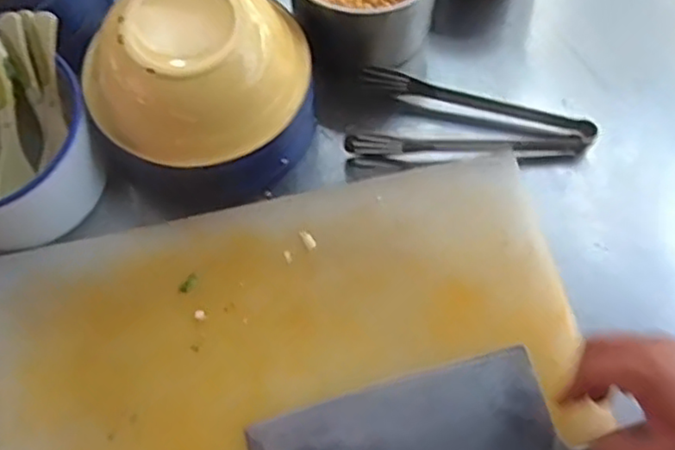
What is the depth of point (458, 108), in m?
0.64
